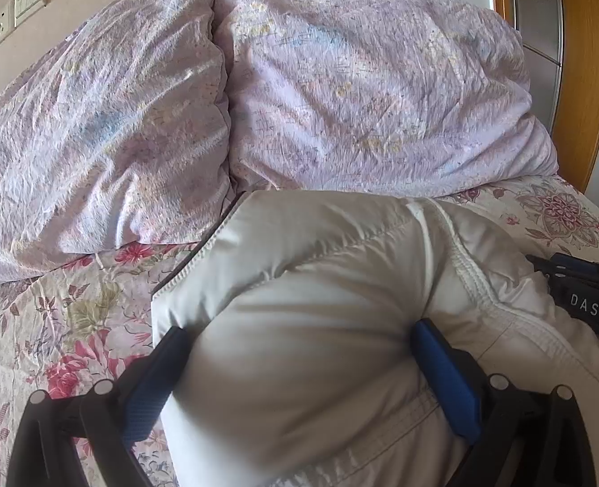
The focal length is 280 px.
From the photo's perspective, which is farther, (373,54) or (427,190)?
(427,190)

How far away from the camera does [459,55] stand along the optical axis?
240 mm

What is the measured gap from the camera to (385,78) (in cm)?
24.8

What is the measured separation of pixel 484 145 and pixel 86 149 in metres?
0.488

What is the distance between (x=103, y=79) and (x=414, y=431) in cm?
38.1

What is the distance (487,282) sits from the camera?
103 mm

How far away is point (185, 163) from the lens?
0.250 m

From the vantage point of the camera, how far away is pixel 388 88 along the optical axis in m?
0.256

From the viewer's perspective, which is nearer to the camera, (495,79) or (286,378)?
(286,378)

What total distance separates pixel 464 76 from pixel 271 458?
0.393 metres

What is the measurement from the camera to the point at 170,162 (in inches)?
9.68

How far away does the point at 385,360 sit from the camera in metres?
0.092

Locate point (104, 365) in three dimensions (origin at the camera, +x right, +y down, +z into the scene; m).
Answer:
(-0.157, 0.096, 0.163)

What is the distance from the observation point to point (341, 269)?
0.104 metres

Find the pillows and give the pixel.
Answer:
(346, 95)

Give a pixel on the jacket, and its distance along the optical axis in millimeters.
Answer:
(324,341), 89 millimeters

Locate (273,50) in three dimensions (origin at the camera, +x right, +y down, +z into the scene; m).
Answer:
(-0.029, -0.216, 0.251)

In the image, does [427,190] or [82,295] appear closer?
[82,295]

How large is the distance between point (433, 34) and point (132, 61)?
35.3 cm
